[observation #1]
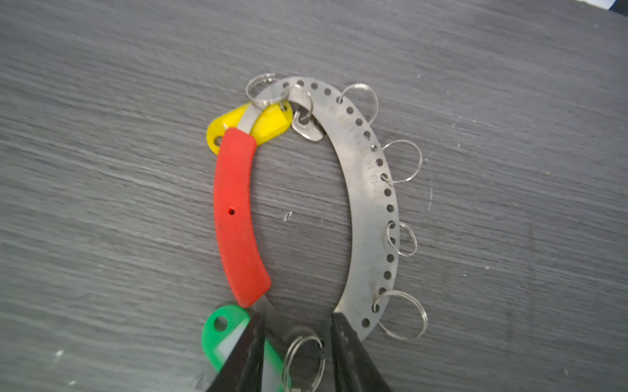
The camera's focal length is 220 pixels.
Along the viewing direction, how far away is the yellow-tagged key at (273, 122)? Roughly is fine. 121 millimetres
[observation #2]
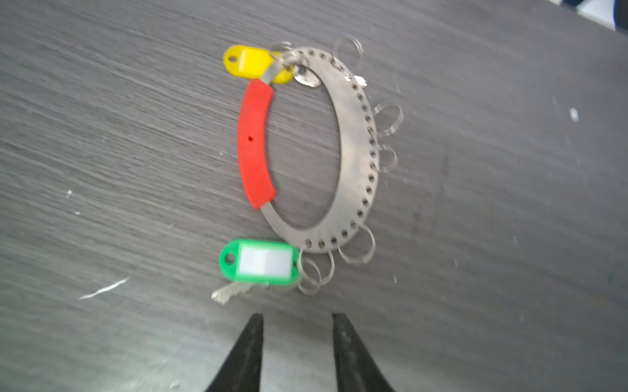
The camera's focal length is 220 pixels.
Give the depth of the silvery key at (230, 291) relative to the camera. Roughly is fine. 128 millimetres
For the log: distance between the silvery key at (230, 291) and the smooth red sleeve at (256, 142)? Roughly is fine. 87 millimetres
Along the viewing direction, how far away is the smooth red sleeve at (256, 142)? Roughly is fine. 142 millimetres
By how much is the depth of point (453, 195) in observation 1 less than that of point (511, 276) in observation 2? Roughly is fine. 21 millimetres
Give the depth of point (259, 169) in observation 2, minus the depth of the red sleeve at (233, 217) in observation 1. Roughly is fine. 34 millimetres
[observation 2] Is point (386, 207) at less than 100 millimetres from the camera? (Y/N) N
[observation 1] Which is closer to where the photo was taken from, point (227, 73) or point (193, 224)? point (193, 224)
